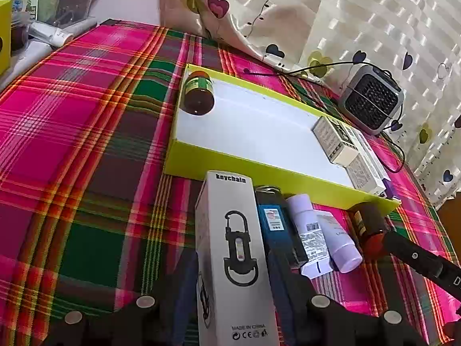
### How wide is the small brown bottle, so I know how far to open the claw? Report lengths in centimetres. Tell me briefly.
3.0 cm or so.

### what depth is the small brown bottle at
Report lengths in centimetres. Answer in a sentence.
The depth is 22.8 cm.

